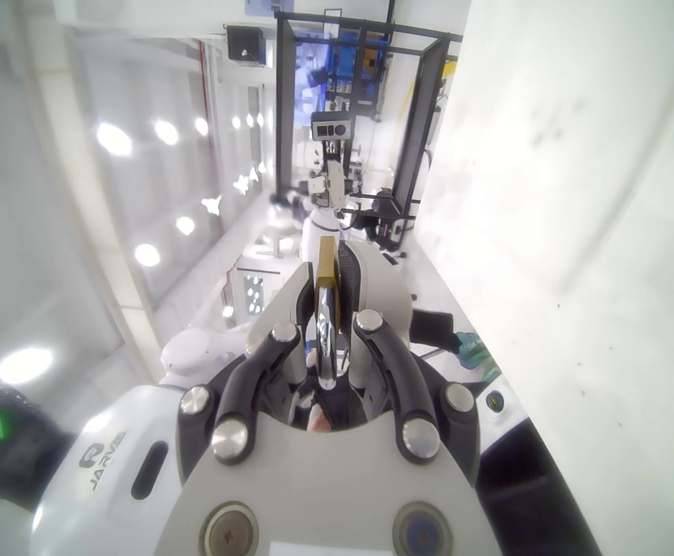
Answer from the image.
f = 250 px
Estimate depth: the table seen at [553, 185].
Around 0.222 metres
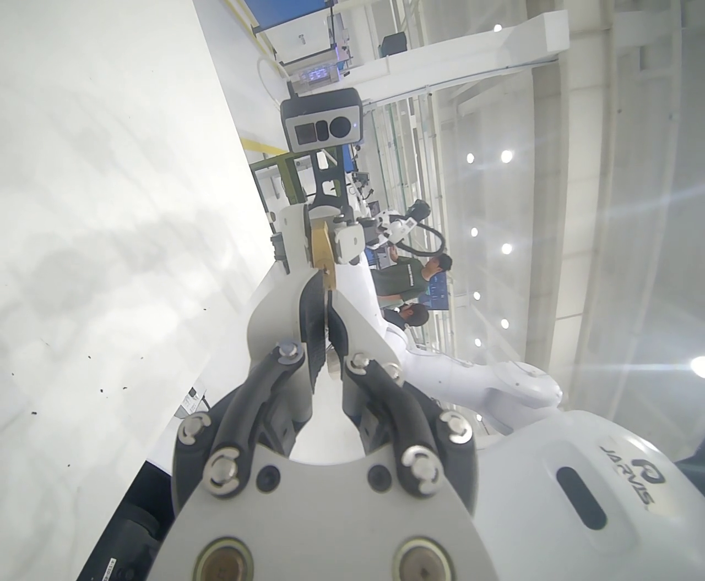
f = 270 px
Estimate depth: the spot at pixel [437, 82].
Around 3.414 metres
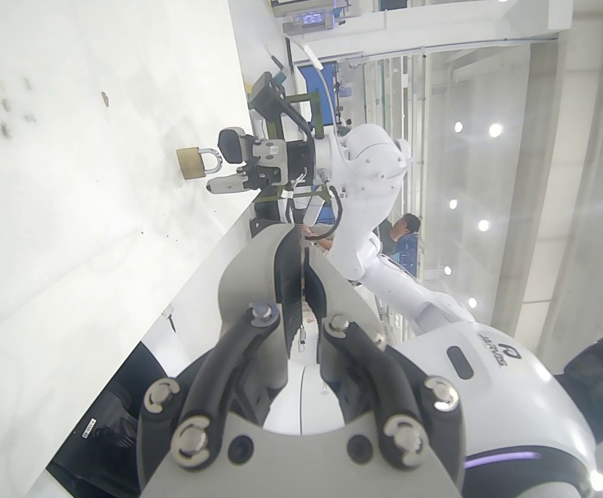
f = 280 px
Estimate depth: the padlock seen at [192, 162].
Around 0.422 metres
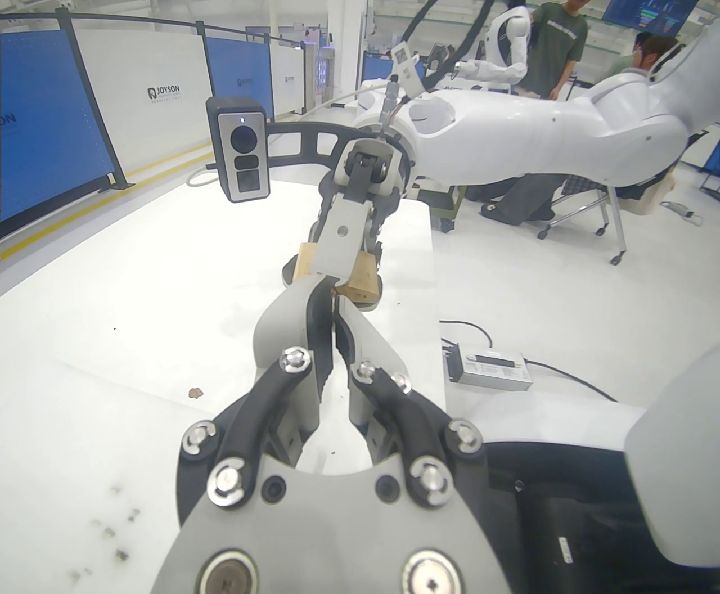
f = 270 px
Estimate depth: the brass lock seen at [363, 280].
Around 0.140 metres
